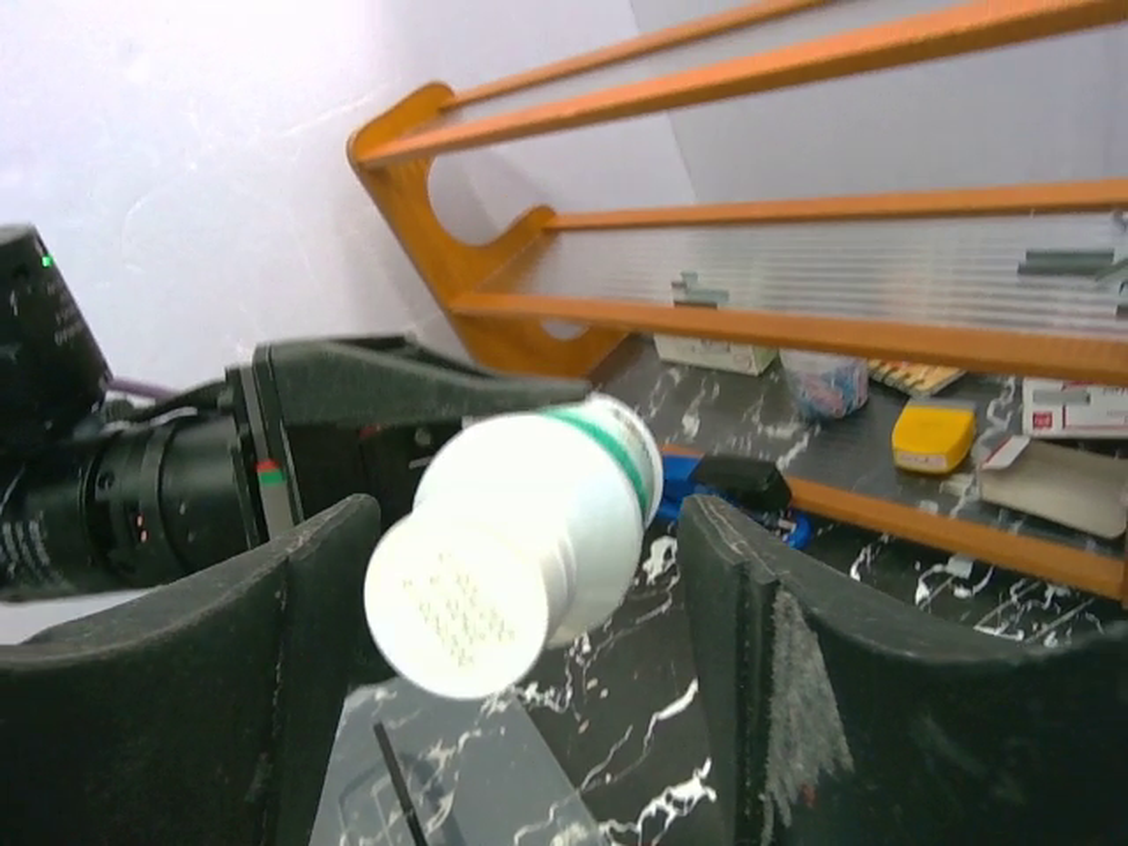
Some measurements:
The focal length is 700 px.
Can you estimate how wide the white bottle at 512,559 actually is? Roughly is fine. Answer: 4 centimeters wide.
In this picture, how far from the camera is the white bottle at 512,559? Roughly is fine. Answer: About 10 centimeters from the camera.
